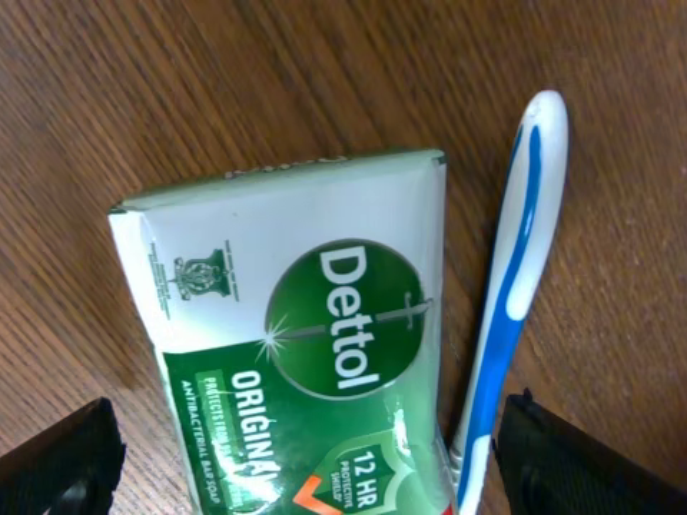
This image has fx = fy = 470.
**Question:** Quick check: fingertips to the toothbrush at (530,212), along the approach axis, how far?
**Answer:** roughly 0.9 in

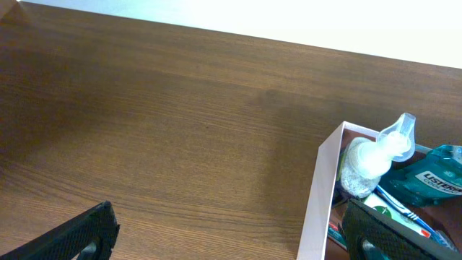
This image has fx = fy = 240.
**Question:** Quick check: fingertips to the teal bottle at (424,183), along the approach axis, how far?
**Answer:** roughly 7.3 in

